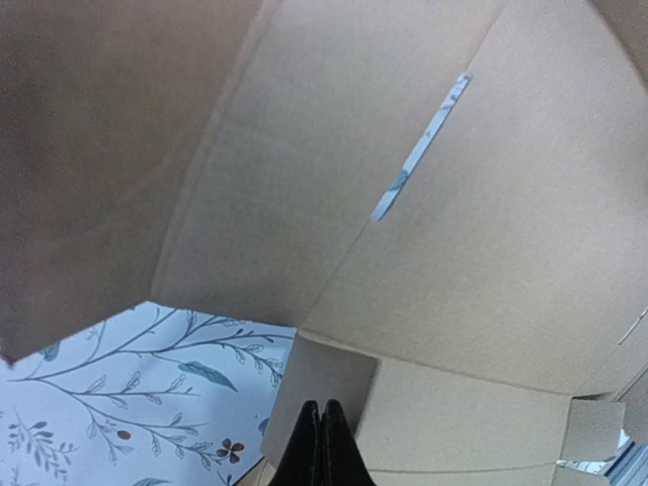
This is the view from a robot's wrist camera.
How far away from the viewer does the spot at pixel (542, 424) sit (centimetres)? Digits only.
20.5
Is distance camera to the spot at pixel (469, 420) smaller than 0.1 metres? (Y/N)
N.
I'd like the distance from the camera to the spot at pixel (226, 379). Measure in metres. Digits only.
0.177
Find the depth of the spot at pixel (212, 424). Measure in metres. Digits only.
0.166
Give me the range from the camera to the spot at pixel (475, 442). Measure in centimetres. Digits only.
17.4
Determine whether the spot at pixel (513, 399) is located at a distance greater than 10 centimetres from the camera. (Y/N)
Y.
